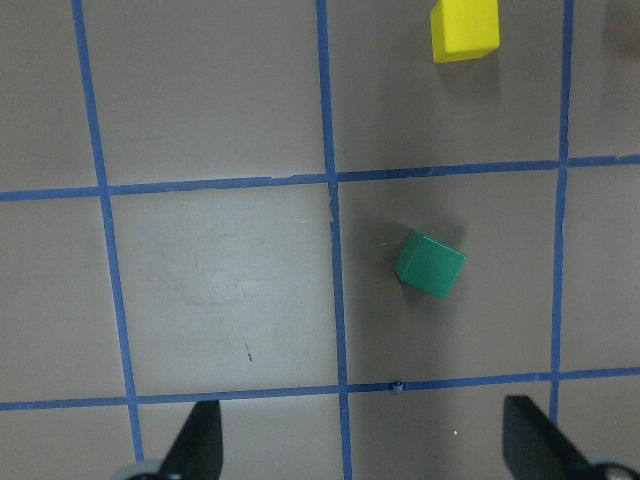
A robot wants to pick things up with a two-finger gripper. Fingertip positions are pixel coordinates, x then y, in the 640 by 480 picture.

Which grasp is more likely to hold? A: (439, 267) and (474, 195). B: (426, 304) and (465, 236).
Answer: B

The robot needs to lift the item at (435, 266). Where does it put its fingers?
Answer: [[387, 251], [460, 276]]

